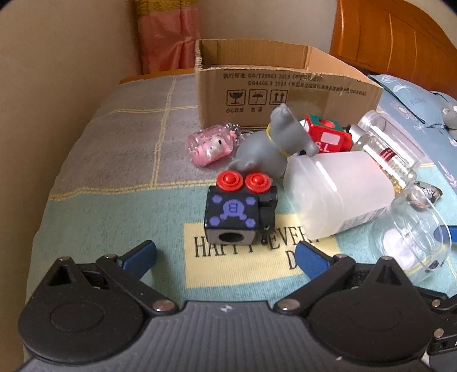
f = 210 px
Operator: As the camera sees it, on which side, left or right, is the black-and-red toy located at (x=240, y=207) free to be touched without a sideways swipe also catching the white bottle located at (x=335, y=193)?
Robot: left
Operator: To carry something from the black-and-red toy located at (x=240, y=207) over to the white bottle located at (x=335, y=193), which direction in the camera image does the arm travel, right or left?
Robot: right
